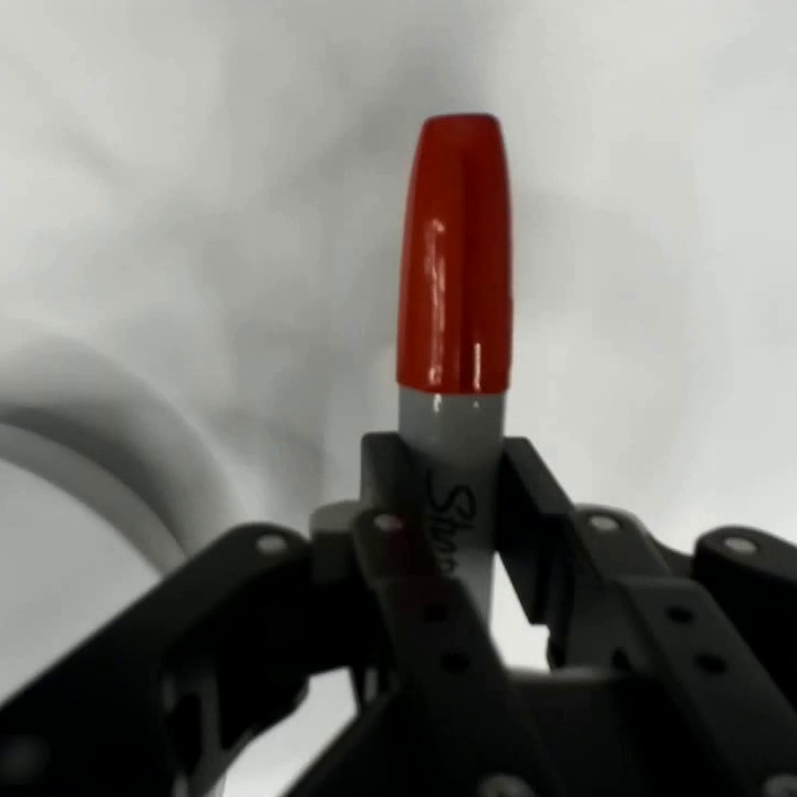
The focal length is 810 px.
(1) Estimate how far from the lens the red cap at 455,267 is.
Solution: Approximately 14.8 centimeters
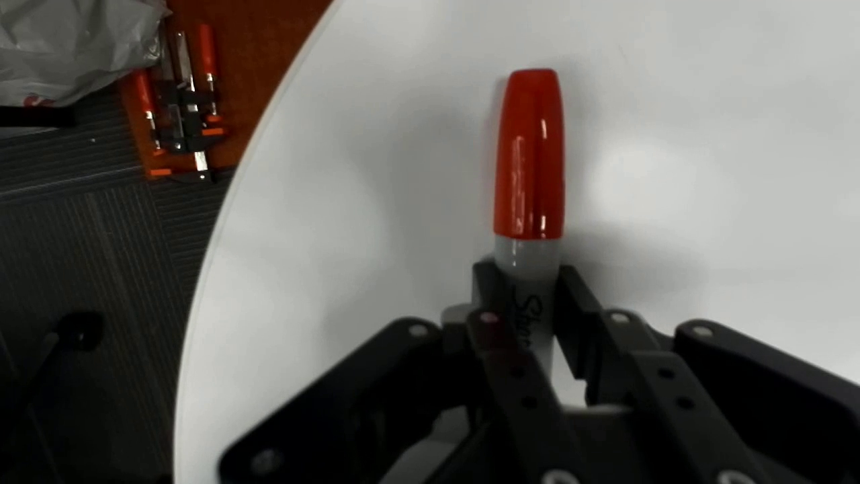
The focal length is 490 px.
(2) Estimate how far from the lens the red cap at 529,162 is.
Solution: Approximately 14.5 centimeters
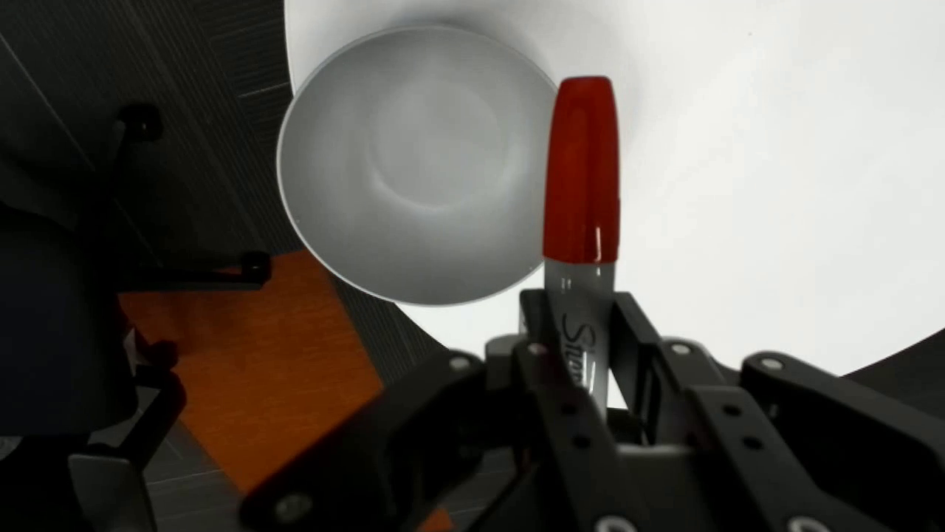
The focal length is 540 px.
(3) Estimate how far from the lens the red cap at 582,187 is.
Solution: Approximately 15.0 centimeters
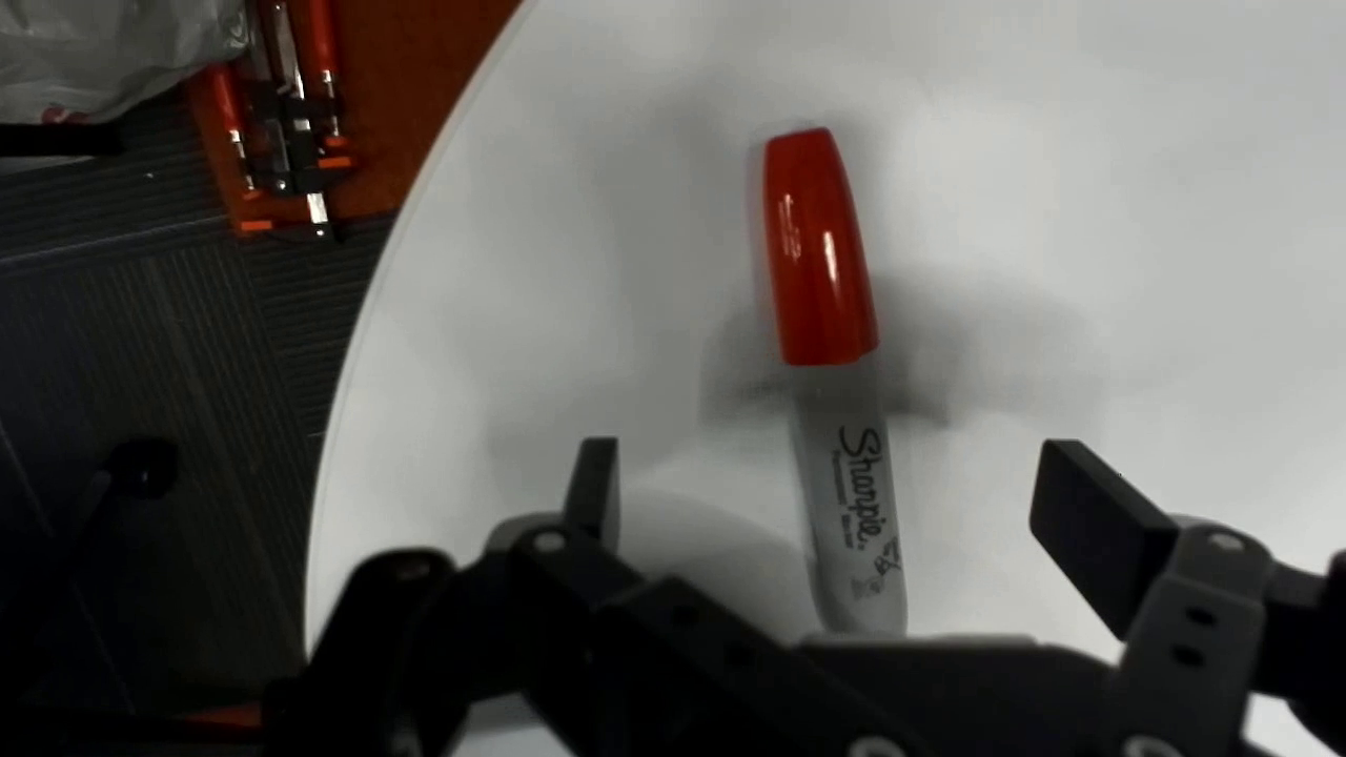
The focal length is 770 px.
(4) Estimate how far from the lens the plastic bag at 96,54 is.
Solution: Approximately 74.0 centimeters
